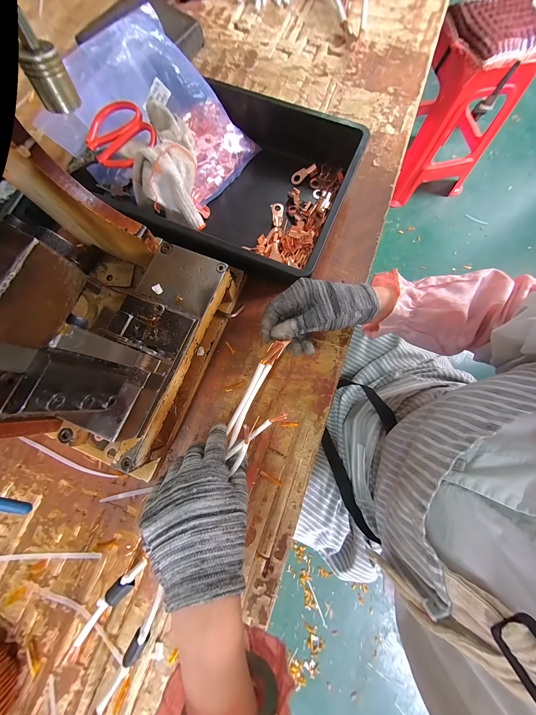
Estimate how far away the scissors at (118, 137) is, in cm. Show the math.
Edges: (69, 174), (139, 107)
True size parallel to the image plane ~ 13.1 cm
Size in pixels = sqrt((139 - 69)**2 + (174 - 107)**2) = 97 px
Focal length ~ 240 px
Depth = focal length * true size / size in pixels = 240 * 13.1 / 97 = 32.4 cm
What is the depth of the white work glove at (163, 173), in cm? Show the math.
Edges: (154, 100), (170, 219)
True size parallel to the image plane ~ 16.3 cm
Size in pixels = sqrt((170 - 154)**2 + (219 - 100)**2) = 120 px
Depth = focal length * true size / size in pixels = 240 * 16.3 / 120 = 32.6 cm
